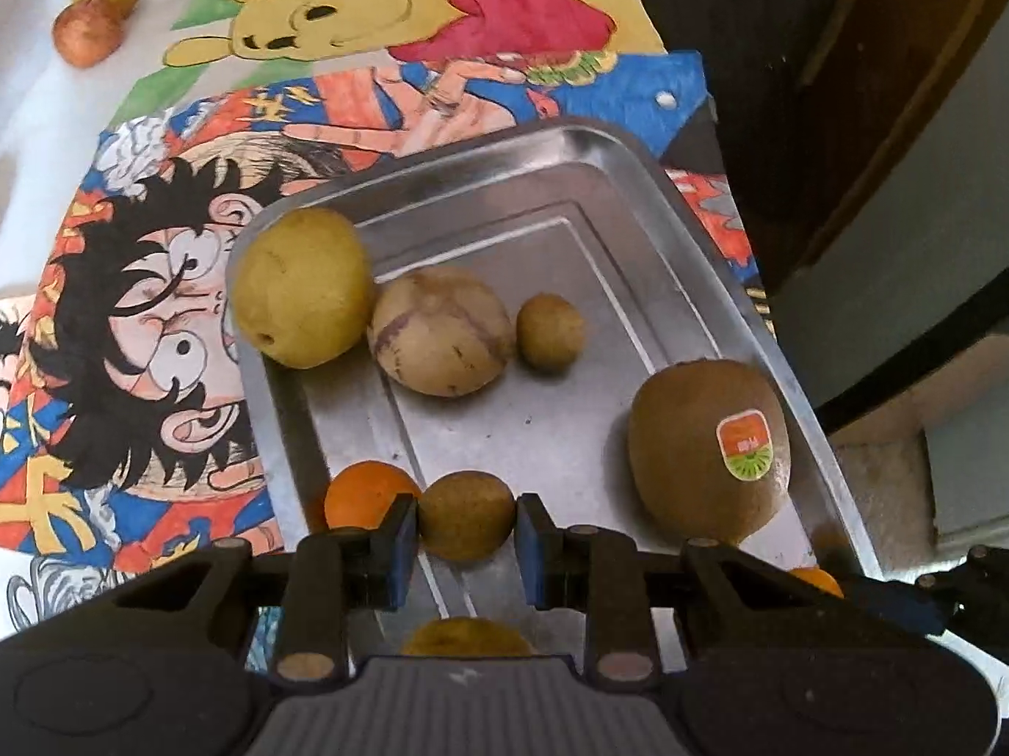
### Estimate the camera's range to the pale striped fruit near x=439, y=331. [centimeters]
Roughly 17.8 centimeters.

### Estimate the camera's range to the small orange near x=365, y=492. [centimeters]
Roughly 16.9 centimeters.

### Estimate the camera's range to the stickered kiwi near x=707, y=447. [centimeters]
Roughly 15.1 centimeters.

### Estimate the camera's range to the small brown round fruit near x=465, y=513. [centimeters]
Roughly 13.5 centimeters.

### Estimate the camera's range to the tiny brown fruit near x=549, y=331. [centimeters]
Roughly 19.6 centimeters.

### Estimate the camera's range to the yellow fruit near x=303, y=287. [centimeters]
Roughly 17.7 centimeters.

